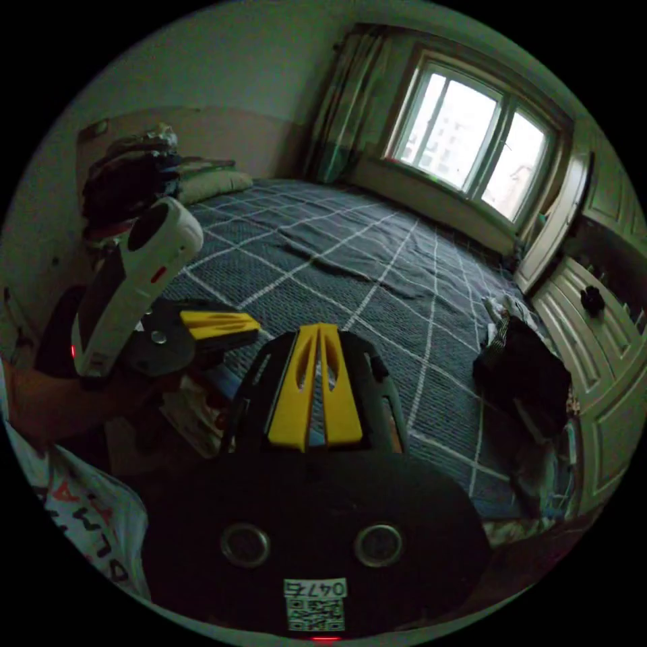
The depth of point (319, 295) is 478 mm.
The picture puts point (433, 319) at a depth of 539 mm.
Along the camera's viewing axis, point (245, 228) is 647 mm out.
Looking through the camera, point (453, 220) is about 1554 mm away.
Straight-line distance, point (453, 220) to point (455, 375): 2006 mm.
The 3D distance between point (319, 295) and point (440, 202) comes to 2041 mm.
